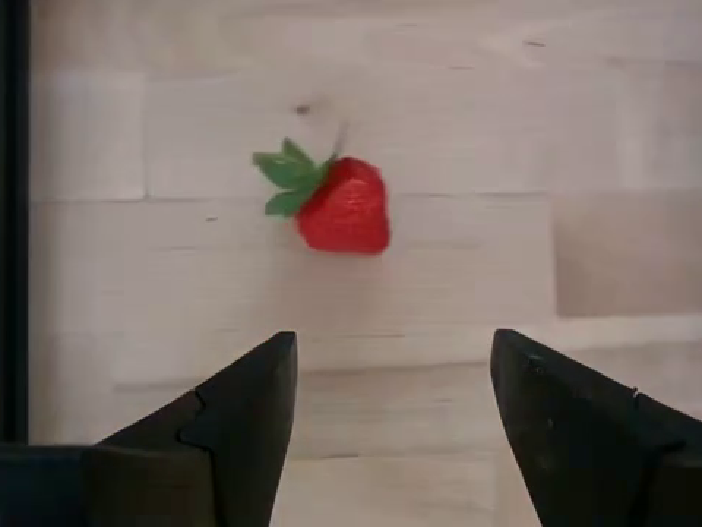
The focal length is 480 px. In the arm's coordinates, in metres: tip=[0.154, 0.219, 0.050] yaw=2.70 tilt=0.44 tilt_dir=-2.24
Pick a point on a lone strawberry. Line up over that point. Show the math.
Lone strawberry: at (342, 205)
Spot straight below the gripper: (351, 334)
Error right in the image ≈ -0.006 m
Error up in the image ≈ 0.040 m
Image right, in the arm's axes = (cos(yaw), sin(yaw)) = (cos(2.70), sin(2.70)) = (-0.904, 0.427)
Image up, in the arm's axes = (-sin(yaw), cos(yaw)) = (-0.427, -0.904)
Move = error right · image right + error up · image up = -0.006 · (-0.904, 0.427) + 0.040 · (-0.427, -0.904) = (-0.012, -0.039) m
Target = tip + move = (0.154, 0.219) + (-0.012, -0.039) = (0.142, 0.180) m
Distance to move = √((-0.012)² + (-0.039)²) = 0.041 m
Lined up before moving (within 0.02 m)? 0.041 ≥ 0.02, so no
